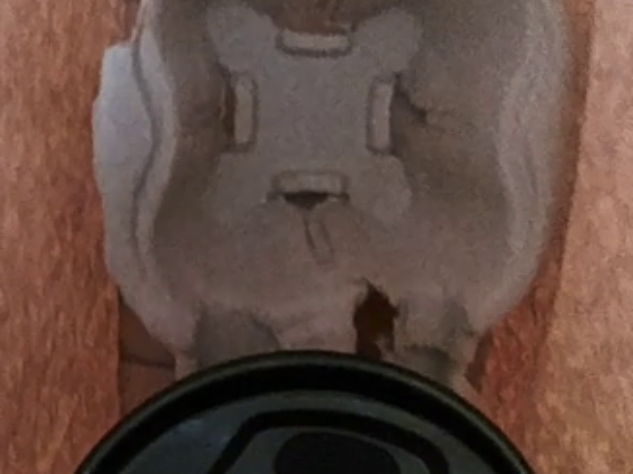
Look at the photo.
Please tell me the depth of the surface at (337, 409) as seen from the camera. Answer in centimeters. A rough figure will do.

9 centimetres

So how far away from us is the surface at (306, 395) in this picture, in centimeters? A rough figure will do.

9 centimetres

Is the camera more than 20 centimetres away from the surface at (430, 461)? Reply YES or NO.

NO

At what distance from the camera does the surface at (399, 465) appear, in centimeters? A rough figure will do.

9 centimetres

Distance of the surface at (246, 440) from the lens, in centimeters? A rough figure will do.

9 centimetres

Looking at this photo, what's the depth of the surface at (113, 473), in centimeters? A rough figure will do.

9 centimetres

